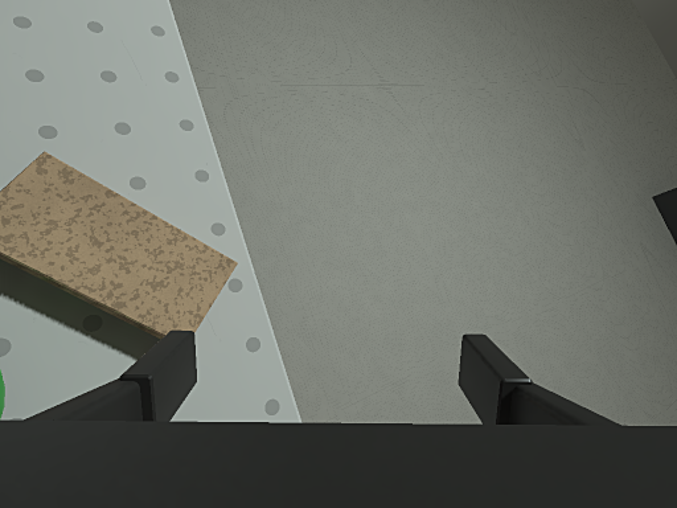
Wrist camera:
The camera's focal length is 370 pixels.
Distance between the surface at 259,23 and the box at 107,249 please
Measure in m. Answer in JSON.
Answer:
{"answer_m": 1.60}
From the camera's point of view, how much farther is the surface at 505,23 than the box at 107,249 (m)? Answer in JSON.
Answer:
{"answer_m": 2.11}
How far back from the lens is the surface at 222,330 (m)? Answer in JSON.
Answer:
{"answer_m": 0.21}
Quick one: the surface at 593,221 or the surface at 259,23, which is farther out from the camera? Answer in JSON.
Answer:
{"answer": "surface at 593,221"}
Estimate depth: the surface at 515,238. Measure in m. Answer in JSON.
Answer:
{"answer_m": 1.72}
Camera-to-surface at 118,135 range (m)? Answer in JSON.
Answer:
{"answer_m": 0.22}
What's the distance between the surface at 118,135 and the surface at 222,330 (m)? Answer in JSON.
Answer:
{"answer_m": 0.13}
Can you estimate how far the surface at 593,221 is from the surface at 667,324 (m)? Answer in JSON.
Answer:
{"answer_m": 0.69}
